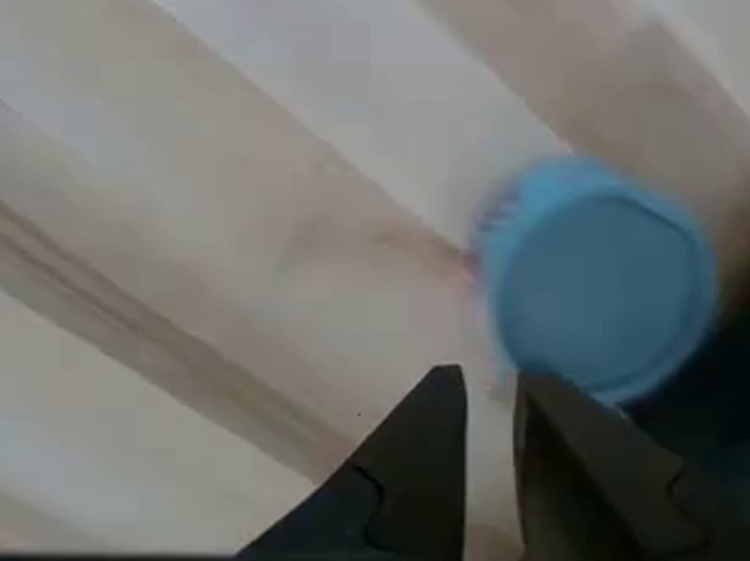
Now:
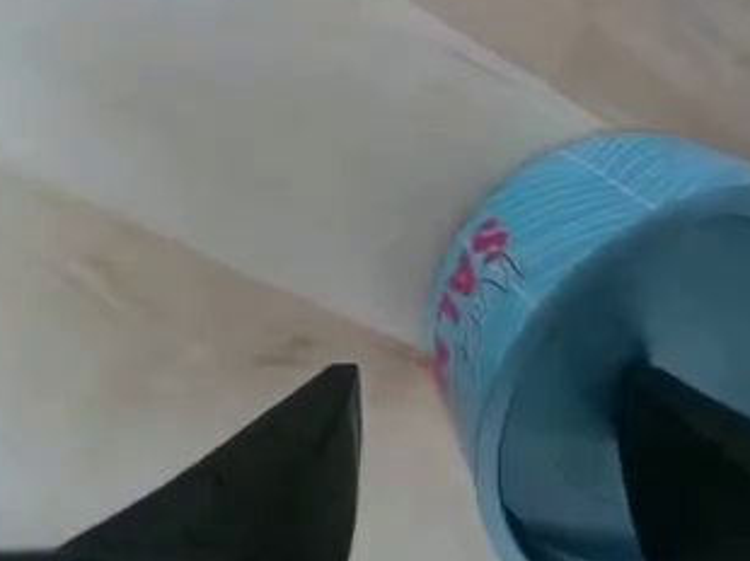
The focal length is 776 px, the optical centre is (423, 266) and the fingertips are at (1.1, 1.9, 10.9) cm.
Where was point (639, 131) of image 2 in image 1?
[589, 158]
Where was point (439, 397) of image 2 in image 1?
[472, 280]
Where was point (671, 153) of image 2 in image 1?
[603, 168]
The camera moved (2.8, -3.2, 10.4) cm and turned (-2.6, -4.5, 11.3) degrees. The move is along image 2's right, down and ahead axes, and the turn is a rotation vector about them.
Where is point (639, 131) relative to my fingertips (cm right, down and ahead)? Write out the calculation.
Same point in image 1: (589, 158)
Lens distortion: small
Corrected for the turn = (589, 158) rotated by (2.6, 4.5, -11.3) degrees = (626, 82)
Parallax in y = 82 - 131 = -49 px
Pixels from centre = 82 - 266 = -184 px
Depth = (focal length * move down - pixels from centre * move ahead) / parallax = (776 * (-3.2) - (-184) * 10.4) / (-49) = (-2483.2 - (-1913.6)) / (-49) = -569.6 / (-49) = 11.6 cm
Right of the camera = (x - centre x) * depth / focal length = (639 - 423) * 11.6 / 776 = 3.2 cm
Down from the camera = (y - centre y) * depth / focal length = (131 - 266) * 11.6 / 776 = -2.0 cm
From the fingertips = (right, down, depth) - fingertips = (3.2, -2.0, 11.6) - (1.1, 1.9, 10.9) = (2.1, -3.9, 0.7) cm
Would closing now pinch that exact spot? no
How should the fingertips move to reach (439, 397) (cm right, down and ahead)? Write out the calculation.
Same point in image 1: (472, 280)
Lens distortion: small
Corrected for the turn = (472, 280) rotated by (2.6, 4.5, -11.3) degrees = (532, 229)
Parallax in y = 229 - 397 = -168 px
Pixels from centre = 229 - 266 = -37 px
Depth = (focal length * move down - pixels from centre * move ahead) / parallax = (776 * (-3.2) - (-37) * 10.4) / (-168) = (-2483.2 - (-384.8)) / (-168) = -2098.4 / (-168) = 12.5 cm
Right of the camera = (x - centre x) * depth / focal length = (439 - 423) * 12.5 / 776 = 0.3 cm
Down from the camera = (y - centre y) * depth / focal length = (397 - 266) * 12.5 / 776 = 2.1 cm
From the fingertips = (right, down, depth) - fingertips = (0.3, 2.1, 12.5) - (1.1, 1.9, 10.9) = (-0.8, 0.2, 1.6) cm
Would closing now pinch that exact spot? maybe
